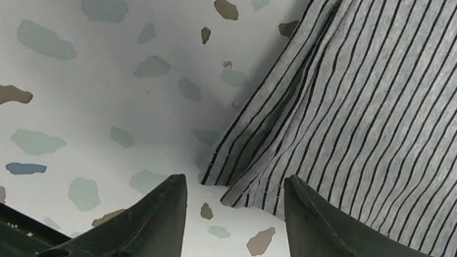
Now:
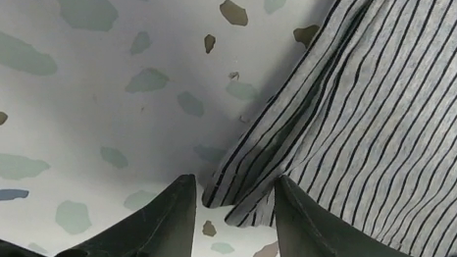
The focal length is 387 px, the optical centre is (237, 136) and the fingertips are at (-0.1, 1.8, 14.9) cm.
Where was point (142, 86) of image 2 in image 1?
[148, 72]
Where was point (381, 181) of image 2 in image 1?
[365, 169]
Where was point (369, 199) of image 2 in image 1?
[354, 186]
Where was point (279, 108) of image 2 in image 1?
[266, 92]
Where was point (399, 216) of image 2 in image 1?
[385, 204]
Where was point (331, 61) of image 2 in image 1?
[311, 51]
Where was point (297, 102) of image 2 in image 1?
[282, 88]
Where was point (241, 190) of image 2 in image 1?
[234, 171]
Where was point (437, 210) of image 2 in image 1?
[422, 200]
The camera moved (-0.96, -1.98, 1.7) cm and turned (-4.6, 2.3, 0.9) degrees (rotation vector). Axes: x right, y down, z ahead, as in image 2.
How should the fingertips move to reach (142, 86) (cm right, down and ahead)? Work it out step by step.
In image 1: (148, 72)
Lens distortion: small
Corrected for the turn = (148, 72) rotated by (4.6, -2.3, -0.9) degrees = (129, 40)
Shift in y = 40 − 86 = -46 px
Pixels from centre = 40 − 136 = -96 px
Depth = (focal length × move down − pixels from centre × move ahead) / shift = (387 × (-1.98) − (-96) × 1.7) / (-46) = (-766.26 − (-163.2)) / (-46) = -603.06 / (-46) = 13.1 cm
Right of the camera = (x − centre x) × depth / focal length = (142 − 237) × 13.1 / 387 = -3.2 cm
Down from the camera = (y − centre y) × depth / focal length = (86 − 136) × 13.1 / 387 = -1.7 cm
From the fingertips = (right, down, depth) − fingertips = (-3.2, -1.7, 13.1) − (-0.1, 1.8, 14.9) = (-3.1, -3.5, -1.8) cm
Between the fingers? no
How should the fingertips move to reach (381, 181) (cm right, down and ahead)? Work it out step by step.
In image 1: (365, 169)
Lens distortion: small
Corrected for the turn = (365, 169) rotated by (4.6, -2.3, -0.9) degrees = (348, 136)
Shift in y = 136 − 181 = -45 px
Pixels from centre = 136 − 136 = 0 px
Depth = (focal length × move down − pixels from centre × move ahead) / shift = (387 × (-1.98) − 0 × 1.7) / (-45) = (-766.26 − 0) / (-45) = -766.26 / (-45) = 17.0 cm
Right of the camera = (x − centre x) × depth / focal length = (381 − 237) × 17.0 / 387 = 6.3 cm
Down from the camera = (y − centre y) × depth / focal length = (181 − 136) × 17.0 / 387 = 2.0 cm
From the fingertips = (right, down, depth) − fingertips = (6.3, 2.0, 17.0) − (-0.1, 1.8, 14.9) = (6.4, 0.2, 2.1) cm
Between the fingers? no
